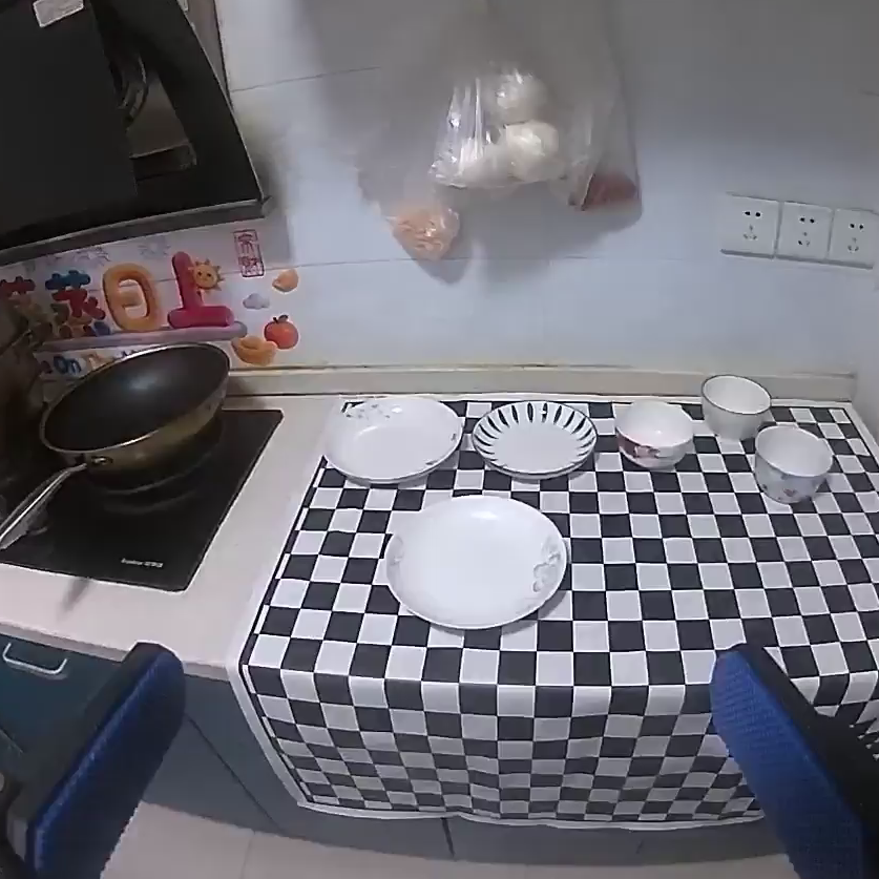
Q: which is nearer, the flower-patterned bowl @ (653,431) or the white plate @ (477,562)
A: white plate
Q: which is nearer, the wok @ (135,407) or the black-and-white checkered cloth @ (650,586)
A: black-and-white checkered cloth
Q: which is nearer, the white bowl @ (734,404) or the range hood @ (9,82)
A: range hood
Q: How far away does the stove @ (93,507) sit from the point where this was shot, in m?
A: 0.895
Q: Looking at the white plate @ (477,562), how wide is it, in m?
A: 0.217
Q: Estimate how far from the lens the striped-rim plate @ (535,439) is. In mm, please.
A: 951
